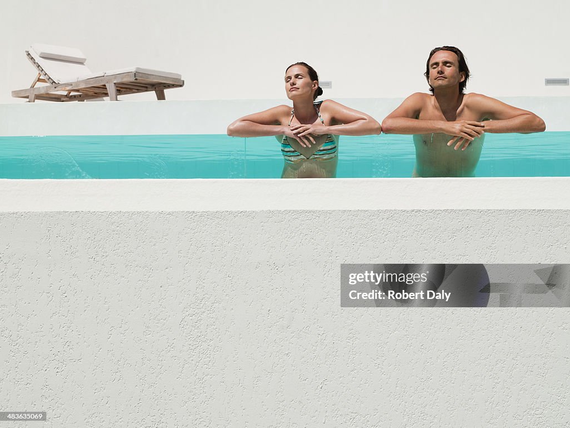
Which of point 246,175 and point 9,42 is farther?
point 9,42

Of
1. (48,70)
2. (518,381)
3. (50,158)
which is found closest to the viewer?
(518,381)

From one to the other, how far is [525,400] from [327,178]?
3.54ft

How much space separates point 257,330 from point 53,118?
424 centimetres

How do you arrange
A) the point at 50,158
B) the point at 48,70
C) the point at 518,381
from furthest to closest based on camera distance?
1. the point at 48,70
2. the point at 50,158
3. the point at 518,381

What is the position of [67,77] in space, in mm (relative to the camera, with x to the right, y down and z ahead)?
(-3099, -1940, 7635)

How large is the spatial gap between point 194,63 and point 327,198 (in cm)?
706

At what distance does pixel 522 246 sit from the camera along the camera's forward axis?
6.19 ft

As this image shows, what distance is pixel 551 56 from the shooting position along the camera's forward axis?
7.94m

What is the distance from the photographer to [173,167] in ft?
7.55

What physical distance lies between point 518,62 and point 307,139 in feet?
22.7

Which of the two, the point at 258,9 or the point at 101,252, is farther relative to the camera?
the point at 258,9

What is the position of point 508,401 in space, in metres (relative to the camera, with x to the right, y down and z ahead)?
(0.81, 0.67, 1.93)

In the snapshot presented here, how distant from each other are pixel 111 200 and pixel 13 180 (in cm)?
39

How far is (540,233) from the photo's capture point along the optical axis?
1.88 metres

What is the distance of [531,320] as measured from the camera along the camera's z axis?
191 centimetres

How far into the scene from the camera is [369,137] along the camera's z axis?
91.5 inches

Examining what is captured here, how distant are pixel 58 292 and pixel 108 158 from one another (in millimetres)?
671

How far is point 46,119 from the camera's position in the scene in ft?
17.4

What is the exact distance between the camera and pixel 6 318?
1963 mm

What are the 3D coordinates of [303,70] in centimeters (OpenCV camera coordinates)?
(9, -70, 261)

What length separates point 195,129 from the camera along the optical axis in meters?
5.37

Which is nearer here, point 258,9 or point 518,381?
point 518,381
